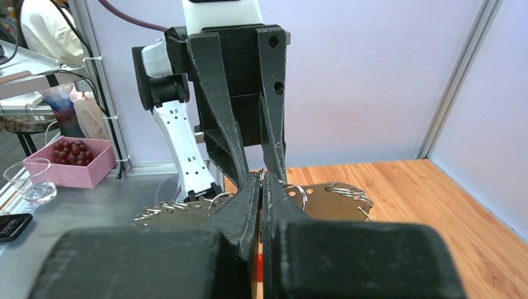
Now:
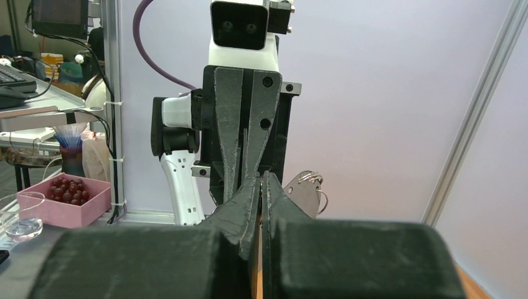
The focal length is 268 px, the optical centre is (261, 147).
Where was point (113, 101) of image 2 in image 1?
[92, 57]
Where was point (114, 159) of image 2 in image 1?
[109, 117]
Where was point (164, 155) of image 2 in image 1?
[155, 108]
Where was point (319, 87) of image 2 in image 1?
[309, 14]
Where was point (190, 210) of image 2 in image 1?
[190, 160]
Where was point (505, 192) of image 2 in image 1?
[506, 107]
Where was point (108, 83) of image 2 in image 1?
[81, 36]
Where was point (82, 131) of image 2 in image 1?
[70, 92]
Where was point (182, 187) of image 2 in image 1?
[178, 139]
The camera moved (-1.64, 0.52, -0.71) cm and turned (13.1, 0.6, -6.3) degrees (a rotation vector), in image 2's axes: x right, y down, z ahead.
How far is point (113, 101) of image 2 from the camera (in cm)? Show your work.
Same point in image 1: (92, 57)
Lens distortion: small
Without the rotation = (92, 57) rotated by (-13.1, -0.6, 6.3) degrees = (105, 104)
Shift in x = 105 - 113 = -8 px, too small to triangulate
Estimated depth ≈ 66.9 cm
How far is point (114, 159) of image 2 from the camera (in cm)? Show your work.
Same point in image 1: (109, 117)
Lens distortion: small
Without the rotation = (109, 117) rotated by (-13.1, -0.6, 6.3) degrees = (107, 162)
Shift in x = 107 - 114 = -7 px, too small to triangulate
Estimated depth ≈ 72.1 cm
